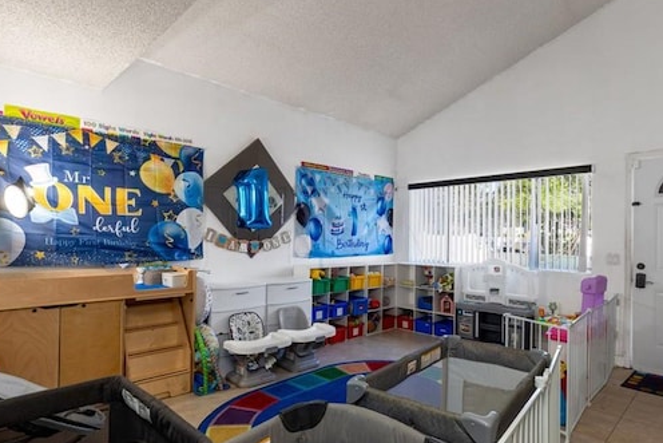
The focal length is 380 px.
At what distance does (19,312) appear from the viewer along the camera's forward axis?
2.69m

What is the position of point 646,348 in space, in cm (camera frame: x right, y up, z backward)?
(311, -126, -344)

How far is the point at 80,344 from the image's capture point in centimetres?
287

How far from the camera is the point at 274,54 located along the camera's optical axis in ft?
12.4

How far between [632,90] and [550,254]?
187cm

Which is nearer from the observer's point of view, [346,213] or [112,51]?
[112,51]

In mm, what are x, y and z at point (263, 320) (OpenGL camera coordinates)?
(-669, -1010, -3918)

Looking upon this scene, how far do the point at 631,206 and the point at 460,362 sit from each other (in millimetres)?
2898

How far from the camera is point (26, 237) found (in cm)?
310

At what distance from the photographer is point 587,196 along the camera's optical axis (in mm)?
3920

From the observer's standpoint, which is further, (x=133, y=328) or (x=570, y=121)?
(x=570, y=121)

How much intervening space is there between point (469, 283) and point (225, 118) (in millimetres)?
3371

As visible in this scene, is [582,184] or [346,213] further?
[346,213]

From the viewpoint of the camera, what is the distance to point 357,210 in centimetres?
526

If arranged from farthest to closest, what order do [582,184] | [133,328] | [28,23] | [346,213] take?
[346,213] > [582,184] > [133,328] > [28,23]

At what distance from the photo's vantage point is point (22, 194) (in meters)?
2.96

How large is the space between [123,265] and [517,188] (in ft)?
14.0

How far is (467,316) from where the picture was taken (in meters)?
4.40

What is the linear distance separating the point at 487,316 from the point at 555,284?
84 centimetres

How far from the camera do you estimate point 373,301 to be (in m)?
5.21

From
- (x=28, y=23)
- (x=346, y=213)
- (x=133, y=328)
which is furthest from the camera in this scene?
(x=346, y=213)

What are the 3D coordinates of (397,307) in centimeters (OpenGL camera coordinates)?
(98, -126, -546)

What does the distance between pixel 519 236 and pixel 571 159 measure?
1.03m
